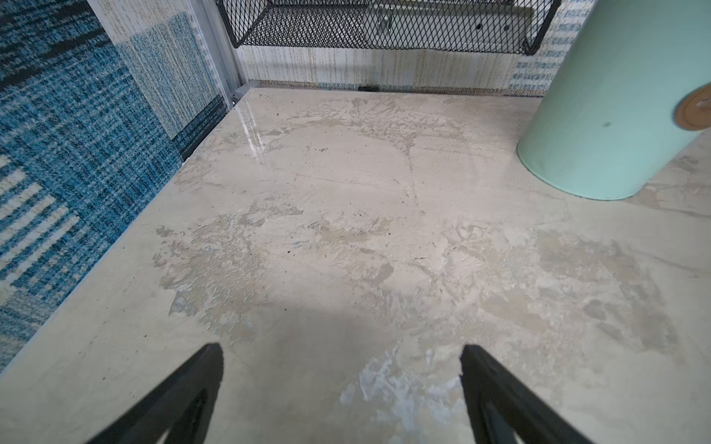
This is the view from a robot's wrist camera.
1. Tell me if the surface at (204, 291) is beyond 100 millimetres from the camera.
yep
2. Give the 3D distance separating the surface at (632, 24) and the surface at (134, 327). Tell me briefly.
379 millimetres
3. Tell me how far it is between the surface at (204, 291) and the surface at (70, 235). Tell me briefly.
They're about 161 millimetres apart.
4. Which one's further back, the surface at (380, 181) or the surface at (418, 303)? Tell me briefly.
My answer is the surface at (380, 181).
5. Okay, the surface at (501, 220) versus the surface at (134, 327): which one's closer to the camera? Tell me briefly.
The closer one is the surface at (134, 327).
